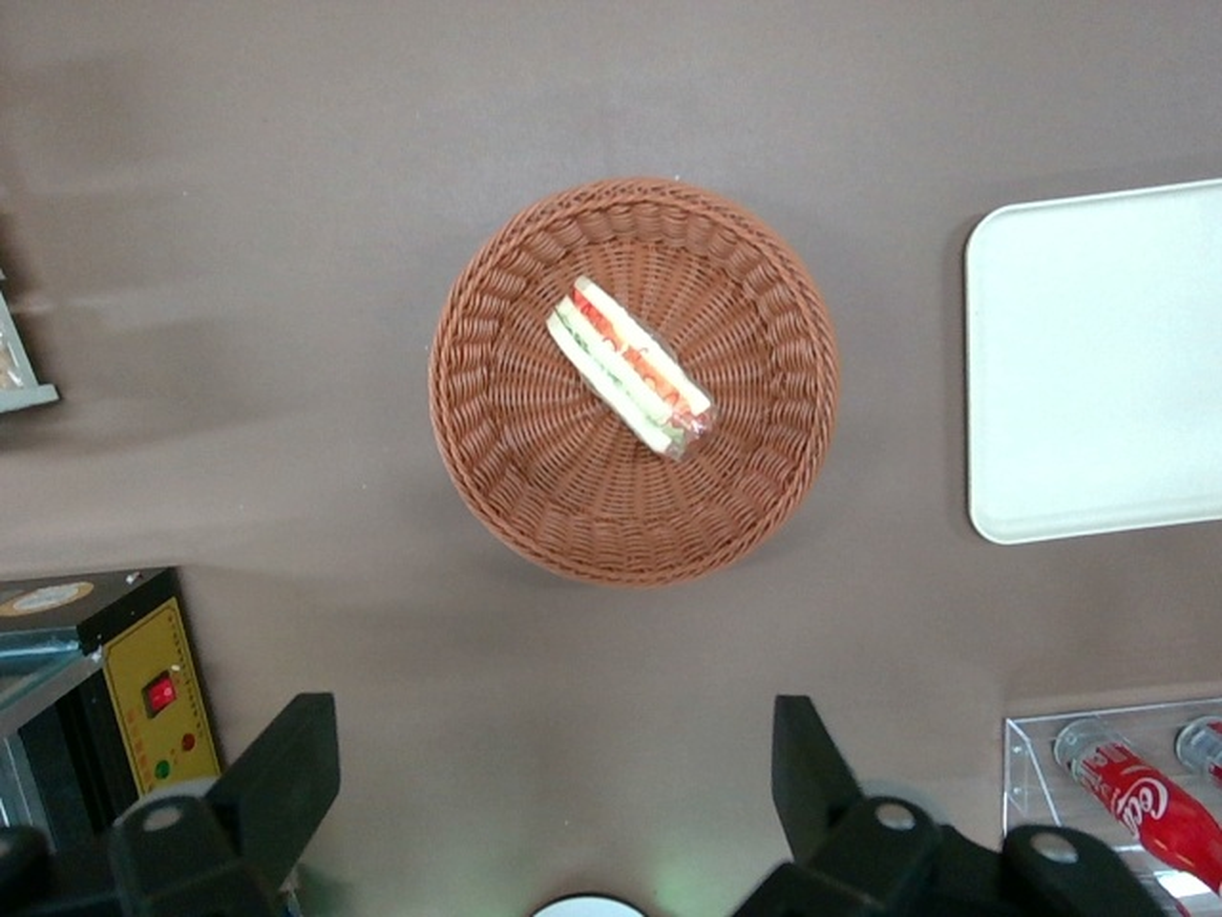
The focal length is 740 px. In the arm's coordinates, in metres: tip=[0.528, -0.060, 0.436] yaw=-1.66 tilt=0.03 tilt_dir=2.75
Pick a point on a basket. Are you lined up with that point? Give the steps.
Basket: at (501, 480)
Going straight down, the gripper lands at: (602, 429)
Gap right in the image ≈ -0.079 m
Gap up in the image ≈ -0.038 m
Image right, in the arm's axes = (cos(yaw), sin(yaw)) = (cos(-1.66), sin(-1.66)) = (-0.089, -0.996)
Image up, in the arm's axes = (-sin(yaw), cos(yaw)) = (0.996, -0.089)
Move = gap right × image right + gap up × image up = -0.079 × (-0.089, -0.996) + (-0.038) × (0.996, -0.089) = (-0.031, 0.082) m
New position = tip + move = (0.528, -0.060) + (-0.031, 0.082) = (0.497, 0.022) m
Length of the move = √((-0.031)² + 0.082²) = 0.088 m
Lined up (within 0.02 m)? 0.088 ≥ 0.02, so no
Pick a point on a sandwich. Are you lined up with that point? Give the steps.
Sandwich: at (629, 369)
Going straight down, the gripper lands at: (602, 429)
Gap right in the image ≈ 0.020 m
Gap up in the image ≈ 0.051 m
Image right, in the arm's axes = (cos(yaw), sin(yaw)) = (cos(-1.66), sin(-1.66)) = (-0.089, -0.996)
Image up, in the arm's axes = (-sin(yaw), cos(yaw)) = (0.996, -0.089)
Move = gap right × image right + gap up × image up = 0.020 × (-0.089, -0.996) + 0.051 × (0.996, -0.089) = (0.049, -0.024) m
New position = tip + move = (0.528, -0.060) + (0.049, -0.024) = (0.577, -0.084) m
Length of the move = √(0.049² + (-0.024)²) = 0.055 m
Lined up (within 0.02 m)? 0.055 ≥ 0.02, so no
